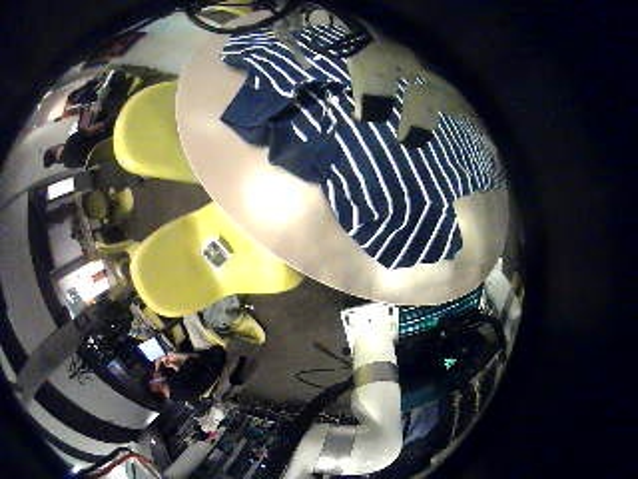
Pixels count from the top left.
Which has more distance from the camera: the spot at column 276, row 238 or the spot at column 280, row 382? Answer: the spot at column 280, row 382
Need depth of the striped shirt @ column 369, row 150 from the camera. Answer: about 13.2 centimeters
Say whether the spot at column 270, row 340 is located less than 70 centimeters from the camera that shot this. (yes/no) Answer: no
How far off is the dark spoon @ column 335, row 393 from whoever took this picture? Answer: not found
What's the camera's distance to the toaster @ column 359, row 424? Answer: not visible
